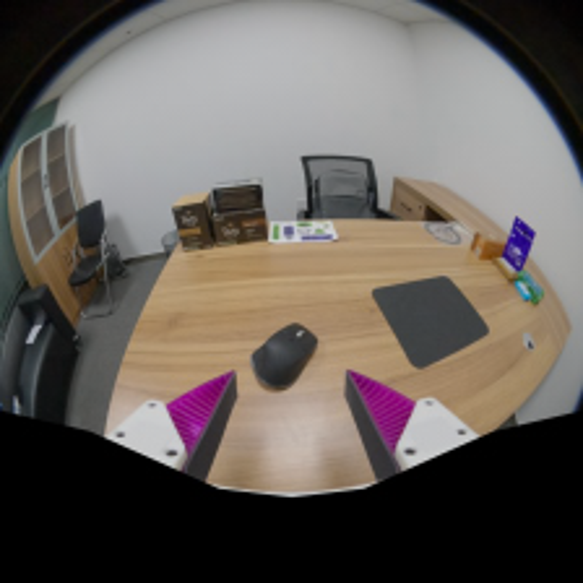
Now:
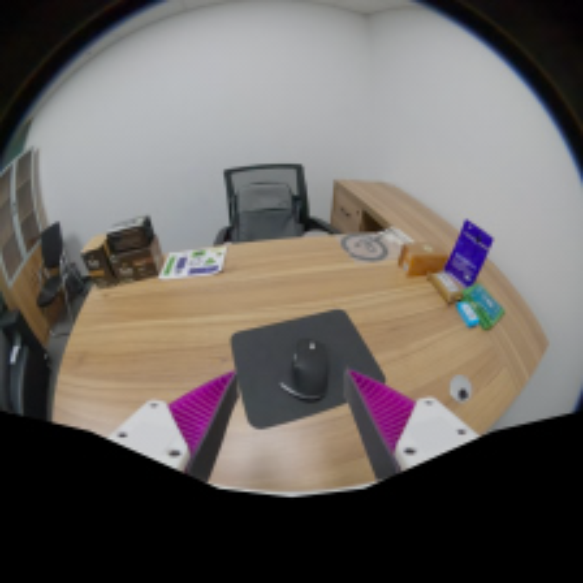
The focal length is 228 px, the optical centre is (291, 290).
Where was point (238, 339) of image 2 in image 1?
[378, 294]
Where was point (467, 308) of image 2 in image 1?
[522, 285]
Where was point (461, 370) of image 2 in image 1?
[526, 329]
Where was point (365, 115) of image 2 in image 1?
[415, 119]
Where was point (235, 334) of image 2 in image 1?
[375, 289]
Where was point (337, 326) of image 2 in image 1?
[447, 289]
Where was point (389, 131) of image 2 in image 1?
[437, 135]
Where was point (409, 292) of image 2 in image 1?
[484, 270]
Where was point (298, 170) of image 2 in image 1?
[368, 164]
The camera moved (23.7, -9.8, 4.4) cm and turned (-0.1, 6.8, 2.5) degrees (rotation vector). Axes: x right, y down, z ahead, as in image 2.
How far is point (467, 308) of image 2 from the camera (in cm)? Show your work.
Match in image 1: (522, 285)
Lens distortion: too large to triangulate
Depth ≈ 48.6 cm
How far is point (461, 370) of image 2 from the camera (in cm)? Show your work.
Match in image 1: (526, 329)
Lens distortion: too large to triangulate
Depth ≈ 37.2 cm
